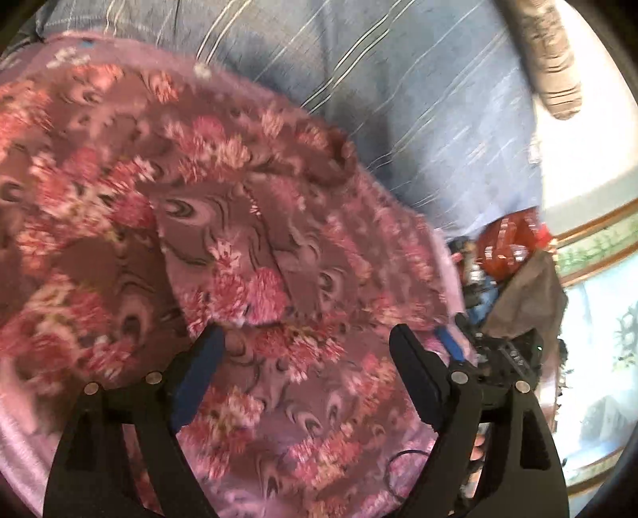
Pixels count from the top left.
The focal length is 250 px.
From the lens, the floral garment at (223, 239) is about 137 mm away.
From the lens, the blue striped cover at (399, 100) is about 273 mm away.
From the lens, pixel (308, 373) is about 155 mm away.
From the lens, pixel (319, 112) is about 274 mm away.
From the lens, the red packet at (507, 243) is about 509 mm away.
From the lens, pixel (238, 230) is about 147 mm away.
